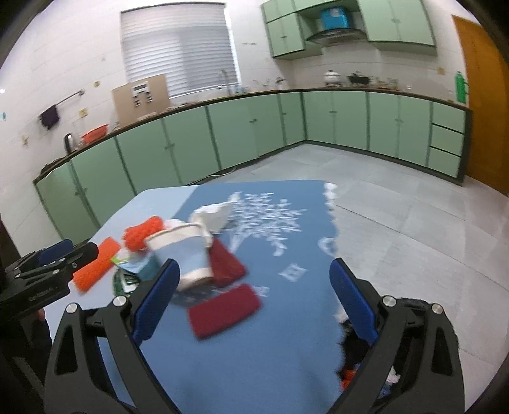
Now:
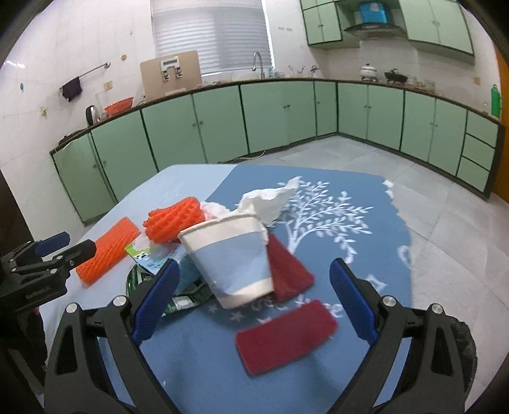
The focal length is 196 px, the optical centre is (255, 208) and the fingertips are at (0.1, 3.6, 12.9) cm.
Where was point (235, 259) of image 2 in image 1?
[181, 255]
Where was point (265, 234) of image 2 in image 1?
[208, 238]
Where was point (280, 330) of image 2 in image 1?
[219, 307]
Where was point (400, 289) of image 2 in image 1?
[319, 273]
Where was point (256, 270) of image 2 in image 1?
[196, 262]
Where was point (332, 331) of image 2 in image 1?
[258, 306]
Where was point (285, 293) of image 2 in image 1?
[222, 279]
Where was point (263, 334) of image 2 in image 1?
[207, 310]
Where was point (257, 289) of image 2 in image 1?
[196, 275]
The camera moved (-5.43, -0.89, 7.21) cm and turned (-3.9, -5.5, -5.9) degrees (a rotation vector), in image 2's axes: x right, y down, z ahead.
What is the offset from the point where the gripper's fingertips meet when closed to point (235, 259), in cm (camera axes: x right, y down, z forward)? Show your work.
Match in image 1: (181, 255)
Lens distortion: too large to triangulate
Depth by eye ≈ 15.5 cm
Right of the camera ≈ -1.6 cm
Down from the camera ≈ 4.2 cm
Offset = (right, down, depth) − fingertips = (-1.6, 4.2, 15.5) − (0.1, 3.6, 12.9) = (-1.7, 0.6, 2.6) cm
Is that point where the fingertips would close? no
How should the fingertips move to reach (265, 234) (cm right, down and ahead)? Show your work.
Match in image 1: (208, 238)
Lens distortion: small
Without the rotation = (208, 238) rotated by (3.9, 5.5, 5.9) degrees = (226, 220)
Disparity in x = 226 − 265 = -39 px
Pixels from centre = 226 − 255 = -29 px
Depth = (focal length × move right − pixels from centre × move ahead) / disparity = (196 × (-5.43) − (-29) × 7.21) / (-39) = (-1064.28 − (-209.09)) / (-39) = -855.19 / (-39) = 21.9 cm
Right of the camera = (x − centre x) × depth / focal length = (265 − 255) × 21.9 / 196 = 1.1 cm
Down from the camera = (y − centre y) × depth / focal length = (234 − 208) × 21.9 / 196 = 2.9 cm
Offset = (right, down, depth) − fingertips = (1.1, 2.9, 21.9) − (0.1, 3.6, 12.9) = (1.0, -0.7, 9.0) cm
Is that point where the fingertips would close? no
